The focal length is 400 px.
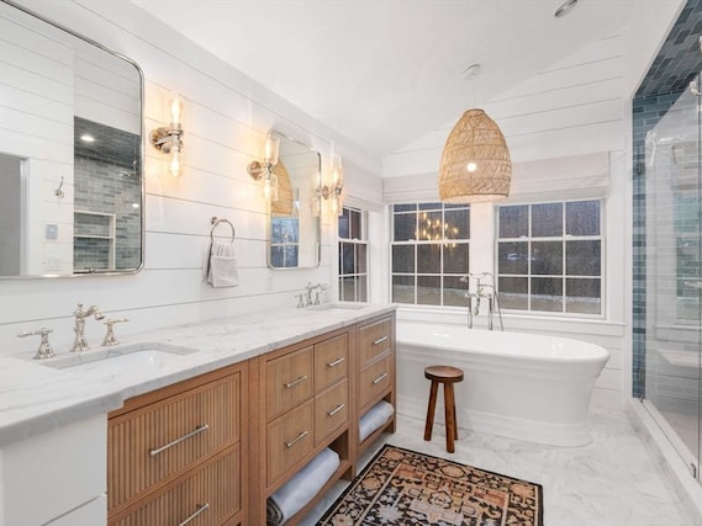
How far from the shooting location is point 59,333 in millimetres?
1431

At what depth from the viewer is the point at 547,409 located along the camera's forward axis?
2.77 meters

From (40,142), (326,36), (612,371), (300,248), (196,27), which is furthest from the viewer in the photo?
(612,371)

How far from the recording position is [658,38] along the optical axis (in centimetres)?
258

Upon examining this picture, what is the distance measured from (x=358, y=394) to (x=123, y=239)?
150 centimetres

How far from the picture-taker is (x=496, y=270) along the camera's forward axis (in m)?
4.05

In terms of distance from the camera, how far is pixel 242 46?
2144 millimetres

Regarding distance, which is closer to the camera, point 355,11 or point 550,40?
point 355,11

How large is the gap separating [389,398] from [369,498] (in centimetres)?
84

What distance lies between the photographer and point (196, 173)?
2037 millimetres

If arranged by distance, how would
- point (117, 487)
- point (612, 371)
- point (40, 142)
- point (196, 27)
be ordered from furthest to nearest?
point (612, 371) → point (196, 27) → point (40, 142) → point (117, 487)

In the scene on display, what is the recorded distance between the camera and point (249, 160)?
2407 millimetres

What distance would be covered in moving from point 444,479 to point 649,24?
3333 millimetres

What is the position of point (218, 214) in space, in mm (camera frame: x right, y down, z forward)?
(-732, -267, 2179)

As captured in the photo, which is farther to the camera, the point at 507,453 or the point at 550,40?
the point at 550,40

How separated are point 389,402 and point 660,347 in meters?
2.11

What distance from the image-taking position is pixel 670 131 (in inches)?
113

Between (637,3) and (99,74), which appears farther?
(637,3)

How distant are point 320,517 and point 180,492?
38.3 inches

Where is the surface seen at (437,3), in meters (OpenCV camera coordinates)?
(0.51, -1.53, 2.32)

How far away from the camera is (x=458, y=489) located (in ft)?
7.23

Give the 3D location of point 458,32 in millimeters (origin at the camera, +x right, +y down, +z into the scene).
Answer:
(718, -1547, 2659)

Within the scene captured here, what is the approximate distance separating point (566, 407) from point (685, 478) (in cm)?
70
